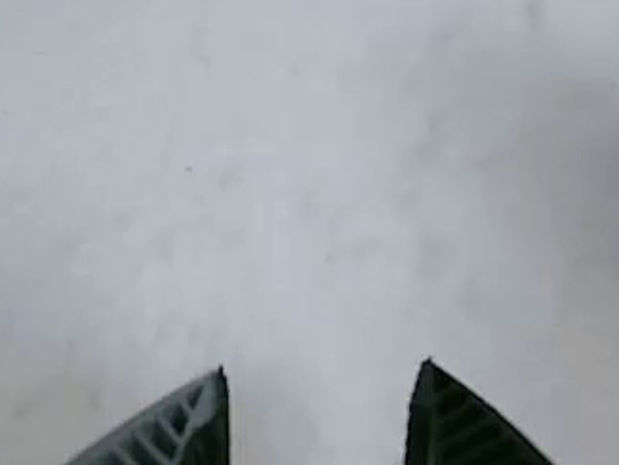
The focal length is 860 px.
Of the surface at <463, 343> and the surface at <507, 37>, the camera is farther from the surface at <507, 37>.
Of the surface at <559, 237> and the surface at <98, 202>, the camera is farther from the surface at <98, 202>.
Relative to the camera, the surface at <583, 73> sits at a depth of 21.2 cm.
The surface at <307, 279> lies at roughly 20.3 cm from the camera.
